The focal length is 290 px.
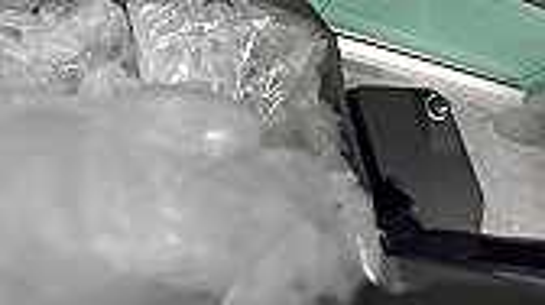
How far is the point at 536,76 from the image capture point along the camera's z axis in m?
1.082

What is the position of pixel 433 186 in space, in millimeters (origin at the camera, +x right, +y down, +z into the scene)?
(314, 66, 574)

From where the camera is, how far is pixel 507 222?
3.391 feet

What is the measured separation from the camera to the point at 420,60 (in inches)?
38.75

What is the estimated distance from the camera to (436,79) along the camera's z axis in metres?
1.022

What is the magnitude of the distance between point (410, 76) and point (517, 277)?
2.820ft

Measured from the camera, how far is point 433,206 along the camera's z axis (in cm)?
56.1

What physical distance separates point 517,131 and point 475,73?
0.322 meters

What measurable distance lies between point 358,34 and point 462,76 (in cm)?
44.5

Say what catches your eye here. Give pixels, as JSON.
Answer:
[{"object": "trash bag", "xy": [180, 186]}]

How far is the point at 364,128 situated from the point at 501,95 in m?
0.924

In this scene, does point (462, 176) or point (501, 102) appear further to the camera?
point (501, 102)

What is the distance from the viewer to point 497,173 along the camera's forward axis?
3.516 feet

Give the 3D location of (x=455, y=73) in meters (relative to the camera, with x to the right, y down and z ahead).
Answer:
(0.647, -0.282, 1.038)

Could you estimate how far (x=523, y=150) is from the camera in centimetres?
114.7

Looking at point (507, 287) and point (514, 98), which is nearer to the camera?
point (507, 287)

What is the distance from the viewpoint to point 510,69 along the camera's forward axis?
107.3 cm

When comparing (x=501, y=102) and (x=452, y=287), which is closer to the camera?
(x=452, y=287)
